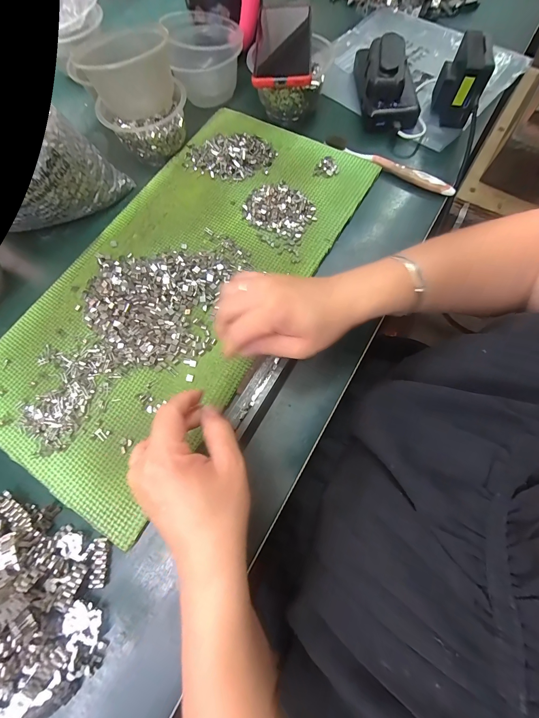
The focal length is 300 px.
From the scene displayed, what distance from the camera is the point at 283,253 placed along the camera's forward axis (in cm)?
35.6

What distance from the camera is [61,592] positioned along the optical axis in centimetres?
24.6

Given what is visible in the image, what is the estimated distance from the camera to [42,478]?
28.4 centimetres

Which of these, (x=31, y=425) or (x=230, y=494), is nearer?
(x=230, y=494)

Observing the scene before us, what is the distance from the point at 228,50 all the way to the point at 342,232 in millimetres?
318

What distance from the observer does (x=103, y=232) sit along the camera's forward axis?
0.383 m

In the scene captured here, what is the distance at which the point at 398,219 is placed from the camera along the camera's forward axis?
38.0 centimetres

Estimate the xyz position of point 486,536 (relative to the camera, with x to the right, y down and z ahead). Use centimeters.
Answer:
(10.4, 8.5, 14.4)

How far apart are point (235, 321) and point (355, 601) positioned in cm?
19.3

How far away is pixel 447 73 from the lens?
40.5 cm

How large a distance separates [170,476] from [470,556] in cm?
16.1

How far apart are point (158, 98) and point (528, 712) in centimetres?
59.7

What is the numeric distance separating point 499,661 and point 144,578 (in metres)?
0.254

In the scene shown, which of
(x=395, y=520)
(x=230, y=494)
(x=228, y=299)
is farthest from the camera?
(x=228, y=299)

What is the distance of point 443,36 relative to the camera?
48.5 centimetres

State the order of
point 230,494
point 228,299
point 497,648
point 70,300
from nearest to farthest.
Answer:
point 497,648 < point 230,494 < point 228,299 < point 70,300

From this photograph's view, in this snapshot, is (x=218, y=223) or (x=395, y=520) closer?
(x=395, y=520)

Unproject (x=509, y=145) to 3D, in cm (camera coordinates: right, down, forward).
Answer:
(28.5, -25.5, 35.5)

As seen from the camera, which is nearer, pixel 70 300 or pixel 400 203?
pixel 70 300

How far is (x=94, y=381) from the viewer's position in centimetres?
31.1

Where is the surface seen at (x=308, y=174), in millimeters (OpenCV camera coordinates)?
(52, -247, 399)

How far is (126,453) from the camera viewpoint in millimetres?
286

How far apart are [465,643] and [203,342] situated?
11.17 inches
